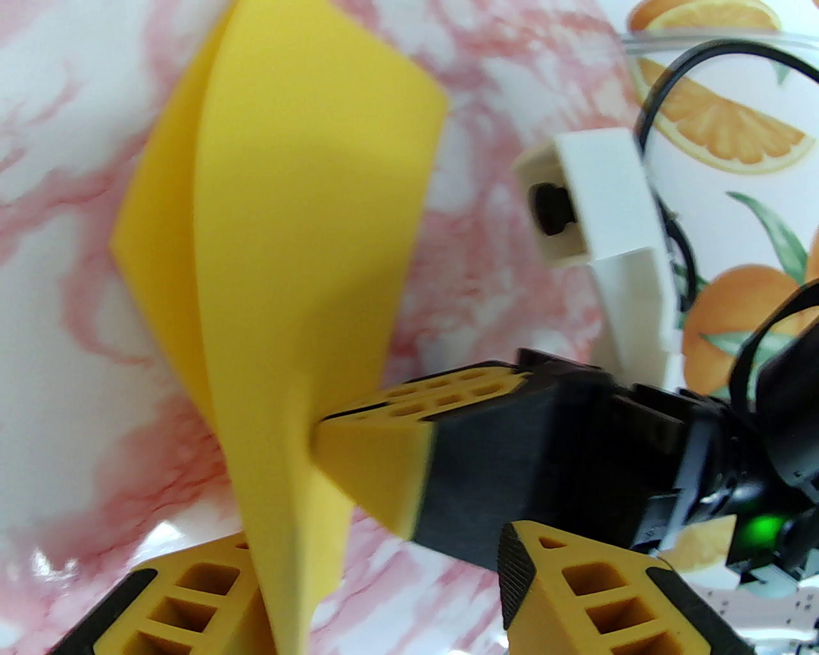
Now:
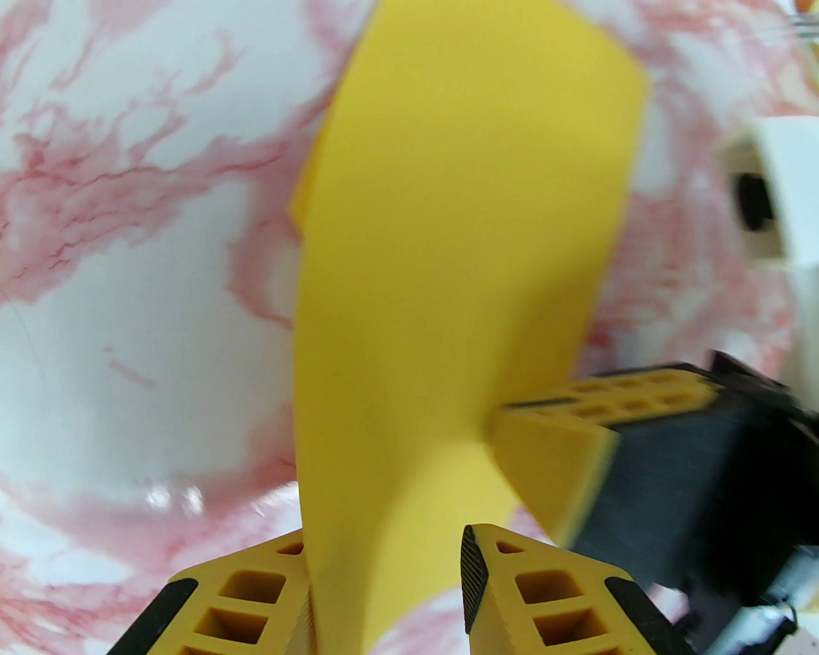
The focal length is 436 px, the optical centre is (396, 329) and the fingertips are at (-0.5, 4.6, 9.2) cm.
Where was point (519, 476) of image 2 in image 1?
[350, 483]
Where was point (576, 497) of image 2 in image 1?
[409, 494]
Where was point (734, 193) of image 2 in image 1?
[532, 203]
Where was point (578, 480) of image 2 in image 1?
[407, 477]
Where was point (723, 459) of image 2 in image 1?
[547, 440]
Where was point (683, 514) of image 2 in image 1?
[519, 495]
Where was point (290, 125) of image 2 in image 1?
[118, 157]
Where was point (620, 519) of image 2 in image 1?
[456, 503]
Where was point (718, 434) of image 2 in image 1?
[536, 414]
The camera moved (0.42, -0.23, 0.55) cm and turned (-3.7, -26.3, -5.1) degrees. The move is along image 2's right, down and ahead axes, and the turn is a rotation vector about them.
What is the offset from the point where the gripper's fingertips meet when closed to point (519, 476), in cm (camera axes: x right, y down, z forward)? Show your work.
Match in image 1: (350, 483)
Lens distortion: too large to triangulate
Depth by eye ~ 10.9 cm
Right of the camera ~ 3.3 cm
Down from the camera ~ 4.0 cm
From the fingertips = (right, down, depth) - fingertips = (3.3, 4.0, 10.9) - (-0.5, 4.6, 9.2) = (3.8, -0.6, 1.7) cm
Between the fingers? no
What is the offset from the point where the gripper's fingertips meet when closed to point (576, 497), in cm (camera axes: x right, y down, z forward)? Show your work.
Match in image 1: (409, 494)
Lens distortion: too large to triangulate
Depth by eye ~ 9.1 cm
Right of the camera ~ 4.3 cm
Down from the camera ~ 4.0 cm
From the fingertips = (right, down, depth) - fingertips = (4.3, 4.0, 9.1) - (-0.5, 4.6, 9.2) = (4.8, -0.6, -0.1) cm
Between the fingers? maybe
